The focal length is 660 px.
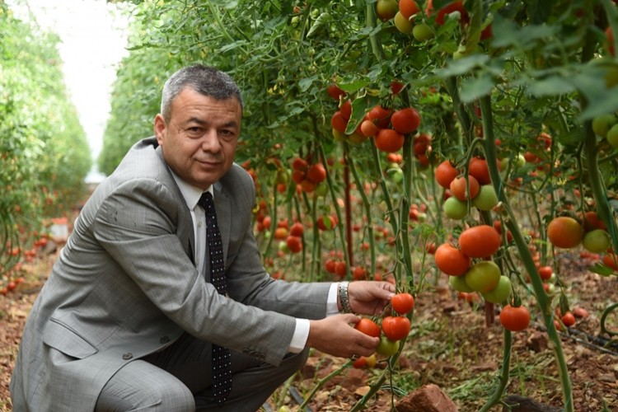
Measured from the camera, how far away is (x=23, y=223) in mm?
5867

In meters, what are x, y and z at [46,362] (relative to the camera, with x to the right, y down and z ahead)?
(-0.68, 0.40, 1.71)

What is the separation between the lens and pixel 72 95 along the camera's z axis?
33.8ft

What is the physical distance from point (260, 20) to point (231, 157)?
43cm

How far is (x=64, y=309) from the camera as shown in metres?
1.75

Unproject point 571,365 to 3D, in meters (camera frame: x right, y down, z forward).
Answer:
(0.89, 0.54, 2.26)

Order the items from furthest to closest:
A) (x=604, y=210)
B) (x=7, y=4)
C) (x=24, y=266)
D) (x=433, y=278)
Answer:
(x=24, y=266)
(x=433, y=278)
(x=7, y=4)
(x=604, y=210)

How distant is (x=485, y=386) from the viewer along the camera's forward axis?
2.17 metres

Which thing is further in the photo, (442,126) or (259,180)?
(259,180)

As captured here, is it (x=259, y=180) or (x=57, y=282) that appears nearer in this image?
(x=57, y=282)

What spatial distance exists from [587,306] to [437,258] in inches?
85.9

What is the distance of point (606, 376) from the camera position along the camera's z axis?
2.11 meters

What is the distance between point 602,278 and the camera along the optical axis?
359 centimetres

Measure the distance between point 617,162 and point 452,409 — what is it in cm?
85

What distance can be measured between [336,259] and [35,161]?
3089 millimetres

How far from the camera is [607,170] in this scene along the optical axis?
4.74 ft

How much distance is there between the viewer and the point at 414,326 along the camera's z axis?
3.06m

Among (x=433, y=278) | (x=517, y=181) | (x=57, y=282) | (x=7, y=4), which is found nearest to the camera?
(x=57, y=282)

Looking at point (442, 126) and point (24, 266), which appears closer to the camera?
point (442, 126)

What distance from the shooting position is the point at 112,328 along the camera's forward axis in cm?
174

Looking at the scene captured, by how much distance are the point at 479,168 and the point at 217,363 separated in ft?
3.24

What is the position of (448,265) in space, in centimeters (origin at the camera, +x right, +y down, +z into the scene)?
(27, 11, 127)

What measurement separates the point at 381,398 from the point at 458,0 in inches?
66.0
